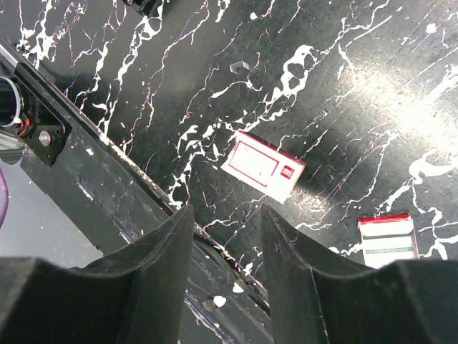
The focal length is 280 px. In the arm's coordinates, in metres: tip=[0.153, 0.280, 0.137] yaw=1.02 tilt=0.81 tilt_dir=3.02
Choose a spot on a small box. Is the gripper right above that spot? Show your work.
Small box: at (255, 163)
Spot straight below the gripper: (277, 181)
Gap right in the image ≈ -0.020 m
Gap up in the image ≈ 0.016 m
Image right, in the arm's axes = (cos(yaw), sin(yaw)) = (cos(1.02), sin(1.02)) = (0.523, 0.852)
Image up, in the arm's axes = (-sin(yaw), cos(yaw)) = (-0.852, 0.523)
Move = gap right × image right + gap up × image up = -0.020 × (0.523, 0.852) + 0.016 × (-0.852, 0.523) = (-0.024, -0.009) m
Goal = tip + move = (0.153, 0.280) + (-0.024, -0.009) = (0.129, 0.271) m
Length of the move = √((-0.024)² + (-0.009)²) = 0.026 m
Lined up (within 0.02 m)? 0.026 ≥ 0.02, so no
